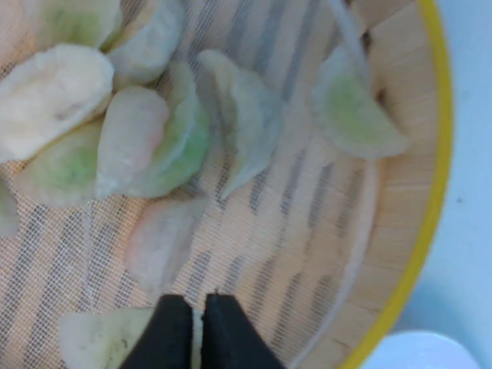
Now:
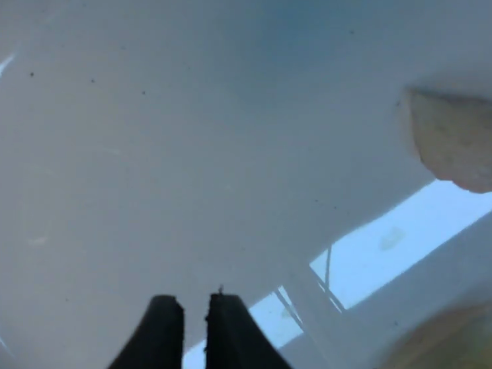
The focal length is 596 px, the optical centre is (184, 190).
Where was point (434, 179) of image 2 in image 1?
out of view
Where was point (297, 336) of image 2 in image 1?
out of view
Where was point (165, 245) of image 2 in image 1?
out of view
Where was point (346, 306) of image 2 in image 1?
out of view
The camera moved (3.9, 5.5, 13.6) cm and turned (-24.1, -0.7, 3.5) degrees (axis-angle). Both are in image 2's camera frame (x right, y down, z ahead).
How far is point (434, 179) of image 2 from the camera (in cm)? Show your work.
Match in image 1: out of view, so can't triangulate
Depth ≈ 21.1 cm
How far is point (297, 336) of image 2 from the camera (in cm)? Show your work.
Match in image 1: out of view, so can't triangulate
Depth ≈ 22.6 cm
